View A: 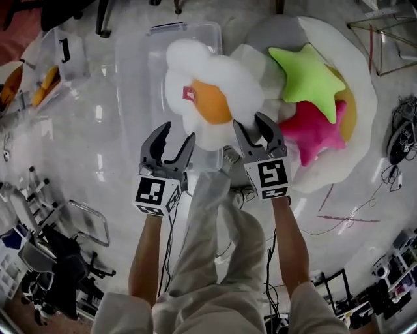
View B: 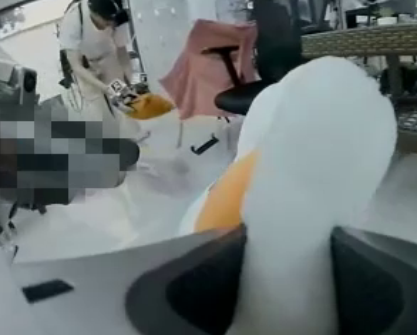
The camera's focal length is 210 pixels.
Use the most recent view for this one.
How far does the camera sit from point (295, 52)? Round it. About 103 cm.
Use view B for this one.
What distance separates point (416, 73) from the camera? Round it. About 77 cm.
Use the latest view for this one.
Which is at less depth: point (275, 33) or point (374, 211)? Point (374, 211).
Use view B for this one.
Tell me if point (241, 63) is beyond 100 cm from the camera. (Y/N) Y.
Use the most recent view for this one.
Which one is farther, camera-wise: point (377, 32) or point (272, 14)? Point (272, 14).
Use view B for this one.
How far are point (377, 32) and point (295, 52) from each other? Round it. About 84 cm.
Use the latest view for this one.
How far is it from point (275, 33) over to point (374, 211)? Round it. About 113 cm.
